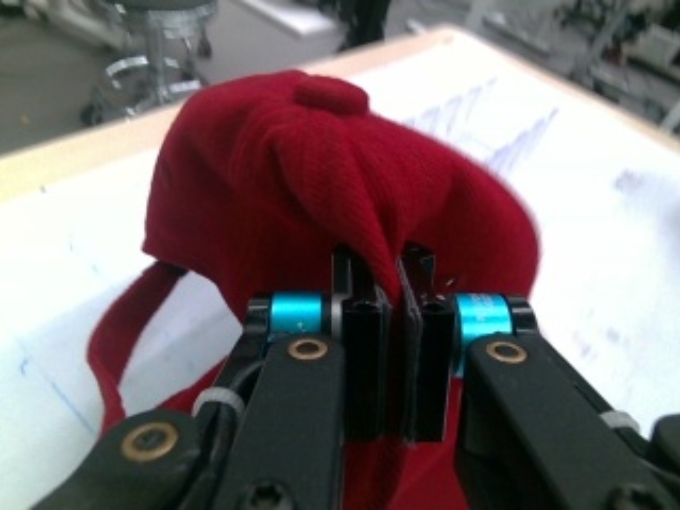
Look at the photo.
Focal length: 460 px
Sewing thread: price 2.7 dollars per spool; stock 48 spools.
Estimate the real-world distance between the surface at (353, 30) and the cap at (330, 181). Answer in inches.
62.0 inches
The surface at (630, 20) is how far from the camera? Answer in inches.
118.5 inches
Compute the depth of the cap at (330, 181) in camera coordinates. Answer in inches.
3.5 inches
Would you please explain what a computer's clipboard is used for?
It temporarily holds copied or cut content so that it can be pasted elsewhere.
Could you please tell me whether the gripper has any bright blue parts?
Yes, there are bright blue parts on both sides of the gripper.
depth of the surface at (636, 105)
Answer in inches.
93.2 inches
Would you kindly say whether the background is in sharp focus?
No, the background looks blurry.
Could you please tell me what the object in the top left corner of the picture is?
It appears to be a stool with a metal base and wheels.
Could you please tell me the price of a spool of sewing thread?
2.7 dollars per spool
